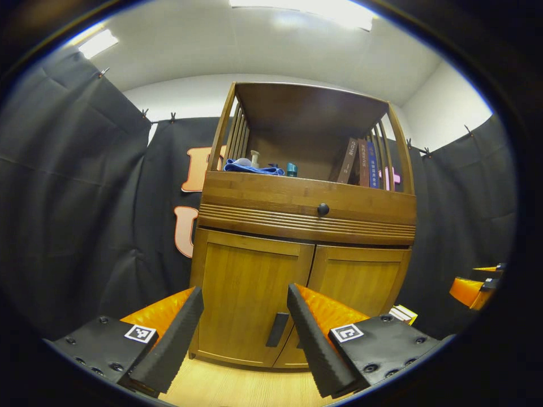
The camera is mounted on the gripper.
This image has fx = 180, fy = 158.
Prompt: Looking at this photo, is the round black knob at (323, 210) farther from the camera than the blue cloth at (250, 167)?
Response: no

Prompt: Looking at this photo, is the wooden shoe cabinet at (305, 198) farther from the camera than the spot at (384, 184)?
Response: no

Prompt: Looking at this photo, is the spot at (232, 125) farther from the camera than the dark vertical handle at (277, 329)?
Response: yes

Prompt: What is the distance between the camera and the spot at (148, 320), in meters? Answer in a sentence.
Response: Looking through the camera, the spot at (148, 320) is about 0.066 m away.

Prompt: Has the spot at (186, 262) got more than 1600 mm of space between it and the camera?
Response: no

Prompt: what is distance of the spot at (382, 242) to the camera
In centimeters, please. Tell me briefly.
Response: The spot at (382, 242) sits 36.2 cm from the camera.

